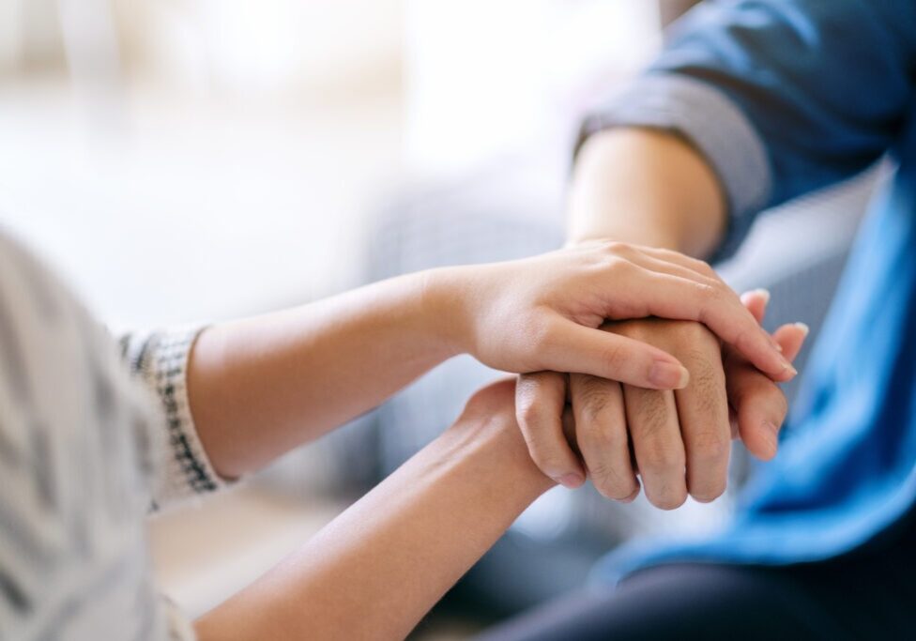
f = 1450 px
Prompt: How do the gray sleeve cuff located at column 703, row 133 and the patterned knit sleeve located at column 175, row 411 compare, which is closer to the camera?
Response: The patterned knit sleeve.

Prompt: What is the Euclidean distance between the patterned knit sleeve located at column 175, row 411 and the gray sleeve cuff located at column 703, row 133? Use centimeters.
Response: 30.3 cm.

